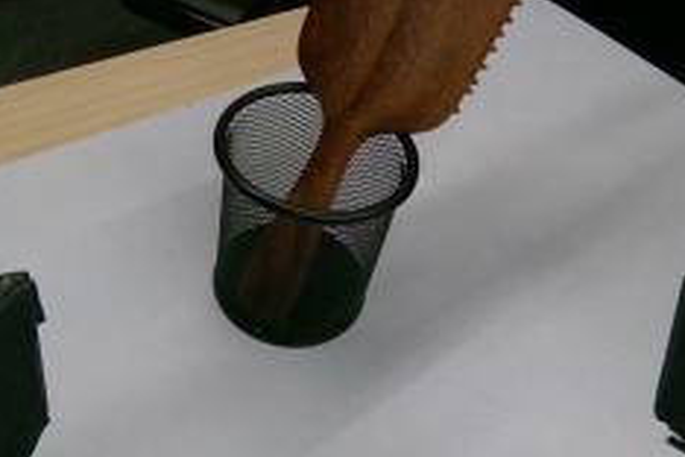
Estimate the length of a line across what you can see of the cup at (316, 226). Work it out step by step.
Physical span ≈ 7.7 cm
Endpoints: (223, 187), (379, 253)
Span in the image = √((379 − 223)² + (253 − 187)²) = 169 px
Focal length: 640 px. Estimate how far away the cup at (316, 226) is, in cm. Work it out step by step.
Distance = focal length × physical span ÷ span in the image = 640 × 7.7 ÷ 169 = 29.2 cm
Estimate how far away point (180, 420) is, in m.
0.29
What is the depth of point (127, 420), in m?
0.29
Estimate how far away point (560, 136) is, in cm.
47.6
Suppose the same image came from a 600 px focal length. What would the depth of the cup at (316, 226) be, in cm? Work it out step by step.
Distance = focal length × physical span ÷ span in the image = 600 × 7.7 ÷ 169 = 27.3 cm
